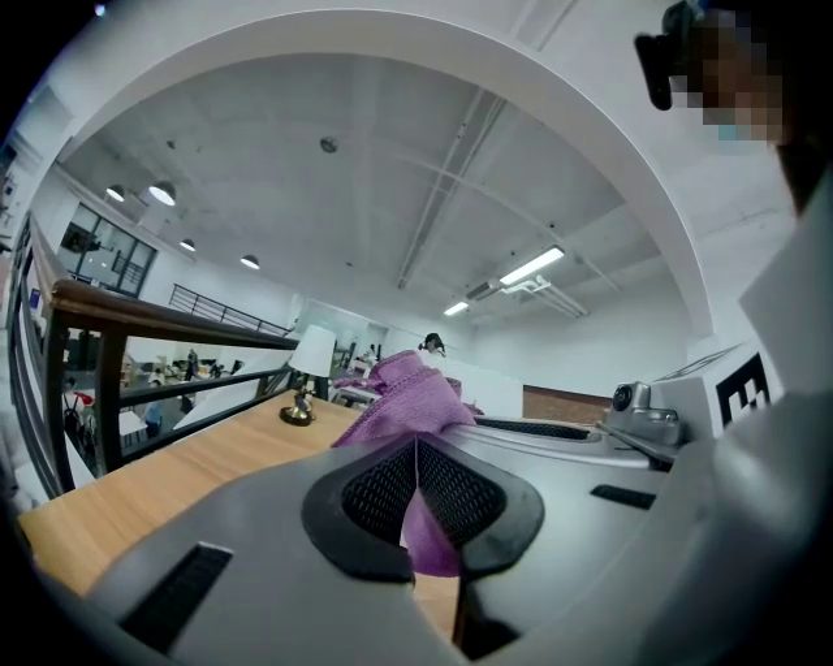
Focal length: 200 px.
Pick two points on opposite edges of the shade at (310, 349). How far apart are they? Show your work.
True size ≈ 13.1 cm
Edges: (298, 346), (332, 355)
Size in pixels = sqrt((332 - 298)^2 + (355 - 346)^2) = 35 px
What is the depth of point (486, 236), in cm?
299.4
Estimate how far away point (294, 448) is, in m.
0.509
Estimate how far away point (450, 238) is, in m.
3.396
